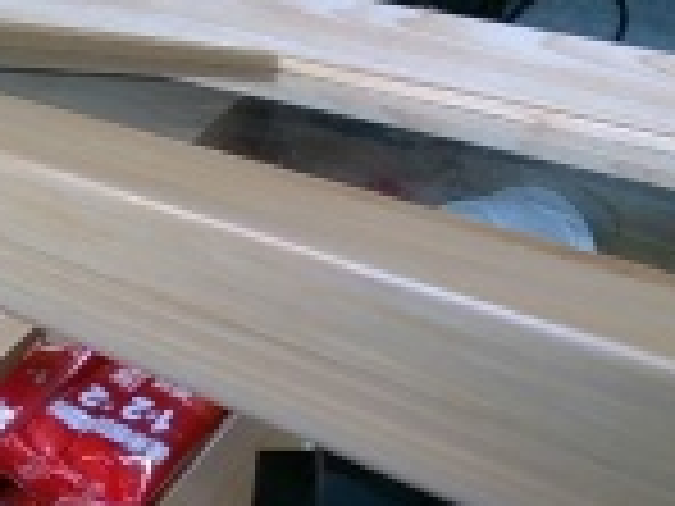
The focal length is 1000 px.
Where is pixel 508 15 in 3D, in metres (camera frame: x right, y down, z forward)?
(0.290, -0.399, 1.751)

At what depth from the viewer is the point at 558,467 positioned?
0.065m

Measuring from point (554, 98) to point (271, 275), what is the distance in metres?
0.382

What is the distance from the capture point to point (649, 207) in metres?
0.268

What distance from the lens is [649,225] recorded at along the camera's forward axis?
26.7 centimetres

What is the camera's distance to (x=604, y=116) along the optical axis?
1.372ft

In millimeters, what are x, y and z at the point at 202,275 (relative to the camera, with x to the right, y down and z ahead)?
(-10, 2, 77)

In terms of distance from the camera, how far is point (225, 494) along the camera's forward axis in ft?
0.753

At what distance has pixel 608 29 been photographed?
169.4 centimetres

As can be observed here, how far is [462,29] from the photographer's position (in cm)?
48.8

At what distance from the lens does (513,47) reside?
47.0 centimetres

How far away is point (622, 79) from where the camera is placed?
1.440 ft

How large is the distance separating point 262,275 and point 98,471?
5.97 inches

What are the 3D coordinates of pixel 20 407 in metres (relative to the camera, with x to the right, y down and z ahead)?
(-0.076, 0.037, 0.234)
